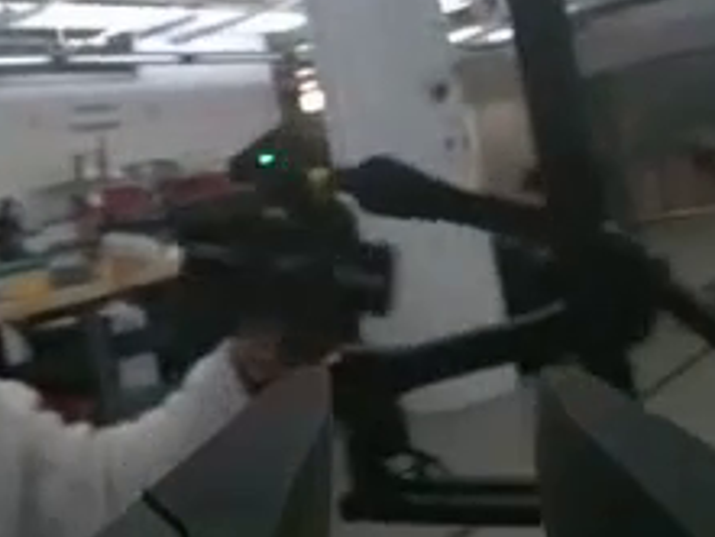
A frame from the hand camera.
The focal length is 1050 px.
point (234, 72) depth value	4.92 meters
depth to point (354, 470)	0.97 meters
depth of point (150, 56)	4.84 meters
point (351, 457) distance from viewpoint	0.97 meters
